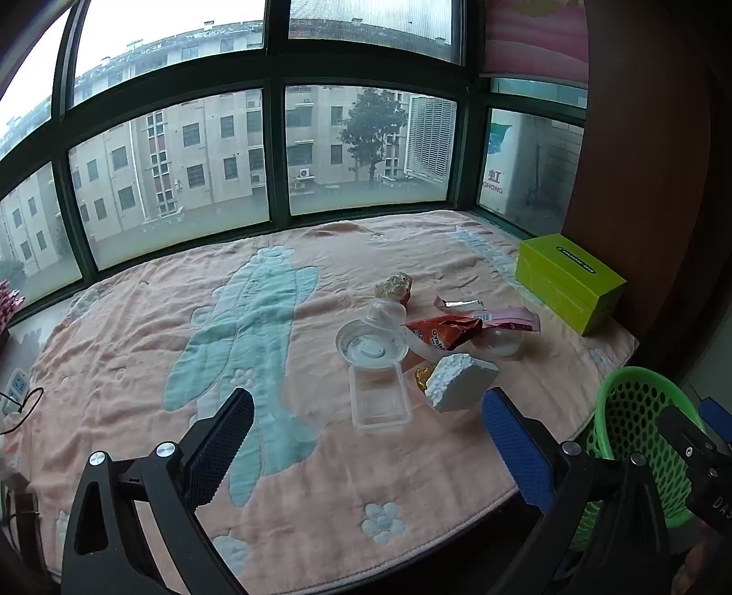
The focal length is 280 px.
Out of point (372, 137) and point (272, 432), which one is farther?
point (372, 137)

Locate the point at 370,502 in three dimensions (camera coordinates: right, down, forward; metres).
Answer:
(0.005, 0.175, 0.216)

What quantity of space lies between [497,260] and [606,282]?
0.913 feet

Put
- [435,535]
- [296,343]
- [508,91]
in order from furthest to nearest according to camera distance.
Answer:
[508,91], [296,343], [435,535]

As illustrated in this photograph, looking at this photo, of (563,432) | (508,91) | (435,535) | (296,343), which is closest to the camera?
(435,535)

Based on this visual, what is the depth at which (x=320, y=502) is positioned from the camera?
213 millimetres

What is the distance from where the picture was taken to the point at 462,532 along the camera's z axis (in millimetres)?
189

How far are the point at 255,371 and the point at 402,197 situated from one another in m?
0.744

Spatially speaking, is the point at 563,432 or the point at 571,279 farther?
the point at 571,279

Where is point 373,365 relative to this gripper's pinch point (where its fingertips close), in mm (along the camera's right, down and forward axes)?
(11, 33, 218)

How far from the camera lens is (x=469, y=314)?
1.370 ft

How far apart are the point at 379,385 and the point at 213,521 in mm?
244

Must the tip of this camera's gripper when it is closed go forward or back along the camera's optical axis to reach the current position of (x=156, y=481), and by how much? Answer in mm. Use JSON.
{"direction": "back", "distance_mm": 83}

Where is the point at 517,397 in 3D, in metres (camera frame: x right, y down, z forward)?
(0.192, 0.109, 0.306)

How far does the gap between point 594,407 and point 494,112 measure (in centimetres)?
93.1

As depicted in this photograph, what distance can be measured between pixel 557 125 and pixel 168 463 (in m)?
1.160

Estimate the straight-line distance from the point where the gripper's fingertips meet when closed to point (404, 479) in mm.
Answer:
168

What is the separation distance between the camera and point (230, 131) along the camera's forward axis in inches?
21.01

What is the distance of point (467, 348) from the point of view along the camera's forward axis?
37.9cm

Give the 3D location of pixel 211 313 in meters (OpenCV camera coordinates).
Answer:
(-0.264, 0.003, 0.432)

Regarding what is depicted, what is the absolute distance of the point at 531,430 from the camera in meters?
0.074

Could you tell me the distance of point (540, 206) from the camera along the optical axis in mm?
908

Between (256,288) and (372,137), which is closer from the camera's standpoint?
(256,288)

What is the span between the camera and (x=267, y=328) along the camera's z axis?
15.92 inches

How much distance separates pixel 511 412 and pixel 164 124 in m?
0.812

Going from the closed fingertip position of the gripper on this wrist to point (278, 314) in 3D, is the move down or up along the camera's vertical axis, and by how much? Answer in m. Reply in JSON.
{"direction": "up", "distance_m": 0.030}

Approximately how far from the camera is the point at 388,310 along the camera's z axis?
1.228 ft
